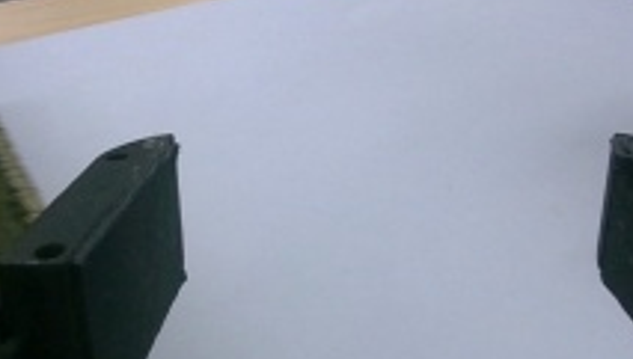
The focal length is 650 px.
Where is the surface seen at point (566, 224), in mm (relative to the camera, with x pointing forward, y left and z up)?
(372, -145, -26)

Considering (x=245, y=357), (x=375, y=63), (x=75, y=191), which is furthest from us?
(x=375, y=63)

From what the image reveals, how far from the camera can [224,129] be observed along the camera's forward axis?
1.307 ft

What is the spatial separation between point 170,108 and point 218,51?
0.241ft

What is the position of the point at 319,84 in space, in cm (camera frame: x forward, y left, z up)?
(44.5, -0.3, 6.6)

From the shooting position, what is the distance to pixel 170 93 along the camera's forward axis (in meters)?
0.418

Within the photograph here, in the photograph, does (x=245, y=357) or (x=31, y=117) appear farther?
(x=31, y=117)

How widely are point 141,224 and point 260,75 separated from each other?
36.9 cm

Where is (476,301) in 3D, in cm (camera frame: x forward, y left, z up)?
(32.4, -8.0, -6.0)

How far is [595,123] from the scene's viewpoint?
450 mm

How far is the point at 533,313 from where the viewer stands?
322 millimetres

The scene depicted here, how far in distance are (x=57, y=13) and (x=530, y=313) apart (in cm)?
41.3

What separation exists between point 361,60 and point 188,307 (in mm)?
242

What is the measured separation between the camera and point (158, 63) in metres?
0.441

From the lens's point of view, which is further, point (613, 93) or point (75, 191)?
point (613, 93)

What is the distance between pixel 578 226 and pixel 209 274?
211 millimetres

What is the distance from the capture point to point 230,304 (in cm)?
30.6

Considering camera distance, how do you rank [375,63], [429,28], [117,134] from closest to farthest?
[117,134]
[375,63]
[429,28]

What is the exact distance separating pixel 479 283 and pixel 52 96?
278 mm

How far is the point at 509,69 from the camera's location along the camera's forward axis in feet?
1.599

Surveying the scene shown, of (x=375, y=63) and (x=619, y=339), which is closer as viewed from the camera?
(x=619, y=339)

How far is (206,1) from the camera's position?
1.675 feet

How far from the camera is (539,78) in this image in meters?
0.485
